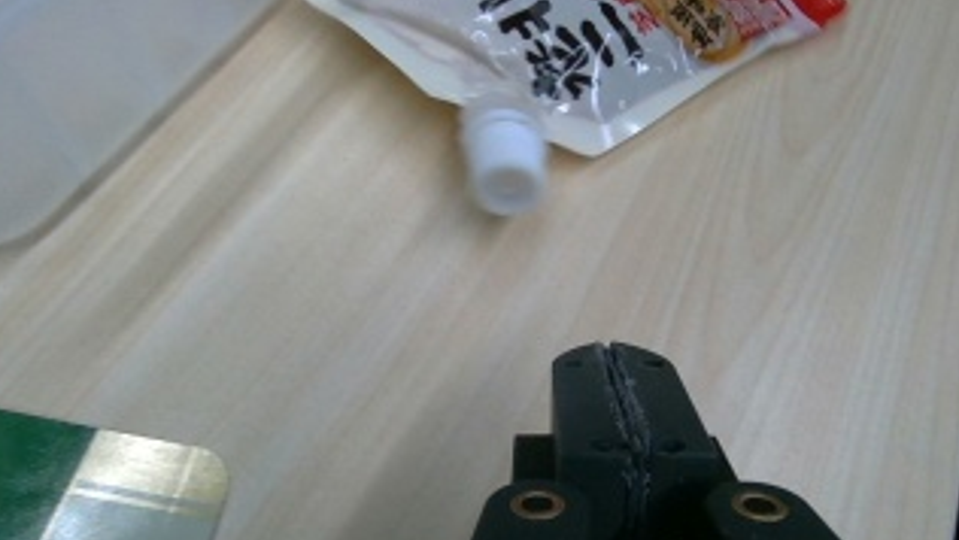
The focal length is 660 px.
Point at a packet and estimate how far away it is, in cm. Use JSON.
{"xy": [565, 68], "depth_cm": 19.2}
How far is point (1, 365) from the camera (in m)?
0.135
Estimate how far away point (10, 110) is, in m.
0.119
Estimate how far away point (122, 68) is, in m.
0.141
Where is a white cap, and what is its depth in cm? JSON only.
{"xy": [502, 138], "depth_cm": 16.4}
